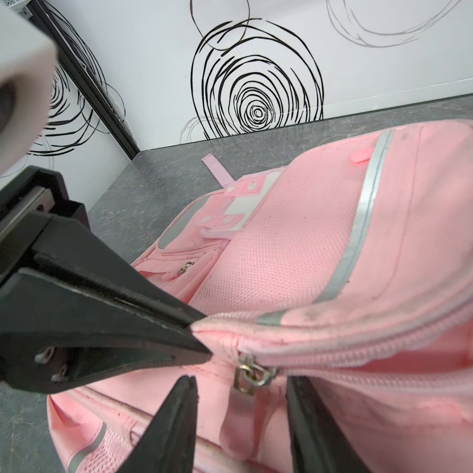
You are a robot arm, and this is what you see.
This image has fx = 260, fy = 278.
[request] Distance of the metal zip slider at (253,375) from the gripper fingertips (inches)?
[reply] 0.3
